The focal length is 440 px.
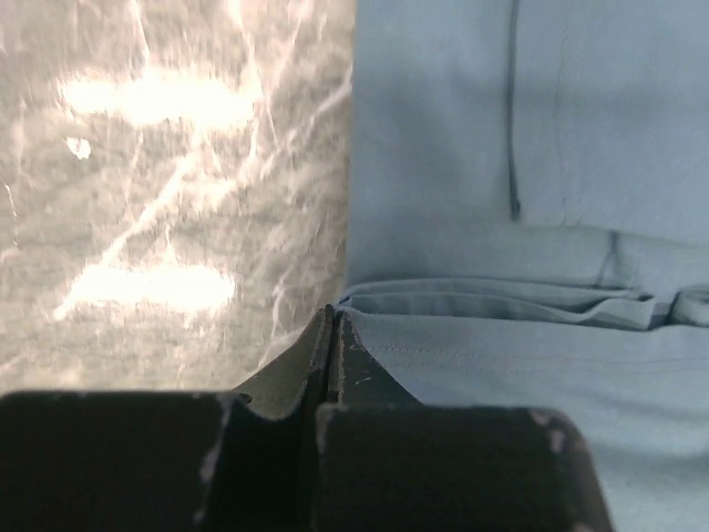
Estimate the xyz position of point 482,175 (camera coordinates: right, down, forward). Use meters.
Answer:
(0.050, -0.036, 0.166)

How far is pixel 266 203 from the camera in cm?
16.4

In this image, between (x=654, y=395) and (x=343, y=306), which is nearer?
(x=343, y=306)

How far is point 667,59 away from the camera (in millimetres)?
159

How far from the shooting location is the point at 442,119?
6.27 inches

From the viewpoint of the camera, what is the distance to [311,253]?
0.172 metres

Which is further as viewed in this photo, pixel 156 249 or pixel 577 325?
pixel 577 325

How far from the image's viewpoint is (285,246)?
0.557 feet

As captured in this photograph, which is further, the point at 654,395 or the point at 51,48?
the point at 654,395

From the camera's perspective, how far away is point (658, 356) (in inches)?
7.79

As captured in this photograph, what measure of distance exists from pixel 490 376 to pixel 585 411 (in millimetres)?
55

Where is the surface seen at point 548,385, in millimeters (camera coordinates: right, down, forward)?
(89, 53, 196)

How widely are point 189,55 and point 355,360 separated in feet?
0.388

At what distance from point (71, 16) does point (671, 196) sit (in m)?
0.223

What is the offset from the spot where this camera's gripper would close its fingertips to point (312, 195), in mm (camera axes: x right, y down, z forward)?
(-9, -46, 16)

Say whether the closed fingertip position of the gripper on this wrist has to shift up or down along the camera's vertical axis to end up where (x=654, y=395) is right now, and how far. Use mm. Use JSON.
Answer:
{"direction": "down", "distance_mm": 43}

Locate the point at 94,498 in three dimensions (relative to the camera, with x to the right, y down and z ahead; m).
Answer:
(-0.018, 0.016, 0.029)

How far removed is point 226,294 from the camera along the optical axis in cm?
17.3

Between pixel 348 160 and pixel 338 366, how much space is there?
9.2cm

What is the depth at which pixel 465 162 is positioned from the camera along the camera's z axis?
0.537 feet

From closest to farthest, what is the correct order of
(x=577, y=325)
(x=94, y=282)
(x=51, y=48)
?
(x=51, y=48) → (x=94, y=282) → (x=577, y=325)

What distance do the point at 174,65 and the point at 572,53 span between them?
0.462 ft

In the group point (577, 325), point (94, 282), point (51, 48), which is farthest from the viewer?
point (577, 325)

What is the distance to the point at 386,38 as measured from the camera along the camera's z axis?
0.494 ft

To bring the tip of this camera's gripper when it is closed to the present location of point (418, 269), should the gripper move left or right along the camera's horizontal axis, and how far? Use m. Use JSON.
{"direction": "right", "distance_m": 0.032}

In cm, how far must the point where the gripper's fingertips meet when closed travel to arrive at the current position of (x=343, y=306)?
2.6

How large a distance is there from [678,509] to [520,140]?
21.7cm
